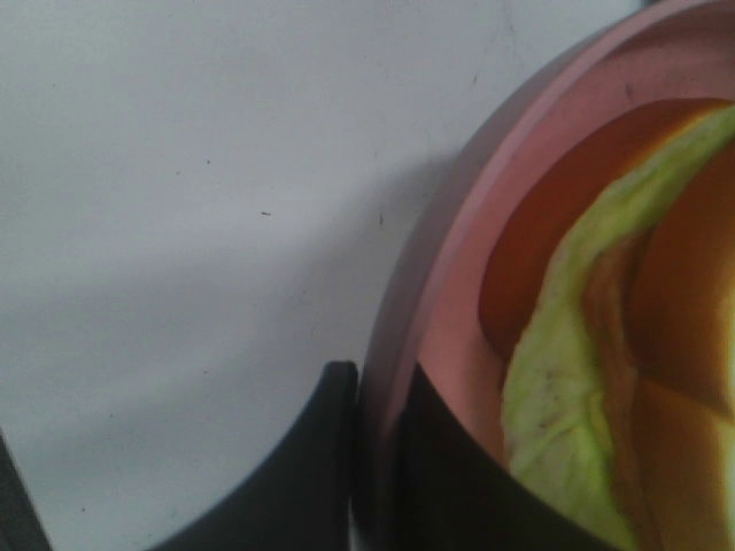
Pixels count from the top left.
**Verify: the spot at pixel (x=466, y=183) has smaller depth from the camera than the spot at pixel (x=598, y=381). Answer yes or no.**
Yes.

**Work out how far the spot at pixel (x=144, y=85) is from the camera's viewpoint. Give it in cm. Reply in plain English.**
Around 21.1 centimeters.

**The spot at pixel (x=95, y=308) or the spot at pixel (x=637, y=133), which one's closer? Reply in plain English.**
The spot at pixel (x=637, y=133), I think.

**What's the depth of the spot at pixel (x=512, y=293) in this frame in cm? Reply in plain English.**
Looks like 12.2 centimeters.

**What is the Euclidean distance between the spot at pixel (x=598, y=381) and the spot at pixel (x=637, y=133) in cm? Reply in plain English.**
Roughly 5.5 centimeters.

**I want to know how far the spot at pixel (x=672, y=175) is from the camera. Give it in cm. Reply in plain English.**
The depth is 12.0 centimeters.

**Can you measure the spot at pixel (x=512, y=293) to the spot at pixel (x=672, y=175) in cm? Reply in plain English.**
Best guess: 4.1 centimeters.

